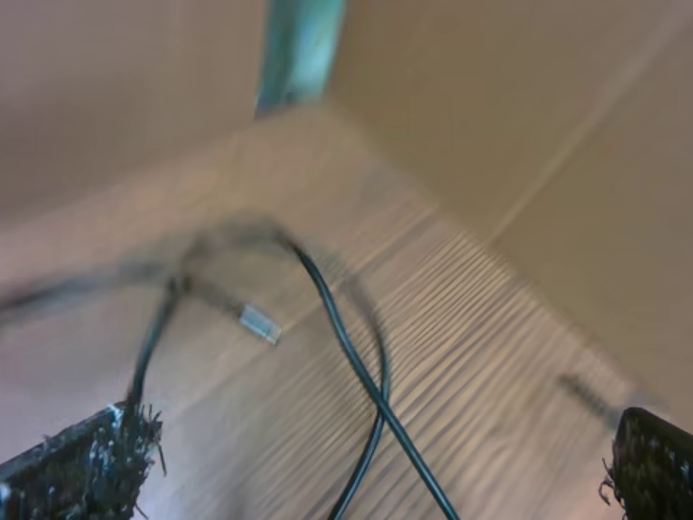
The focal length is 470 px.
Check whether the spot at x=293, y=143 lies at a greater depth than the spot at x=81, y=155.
yep
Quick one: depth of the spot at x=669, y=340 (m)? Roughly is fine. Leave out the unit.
0.31
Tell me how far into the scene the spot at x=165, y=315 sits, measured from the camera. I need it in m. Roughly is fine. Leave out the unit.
0.30
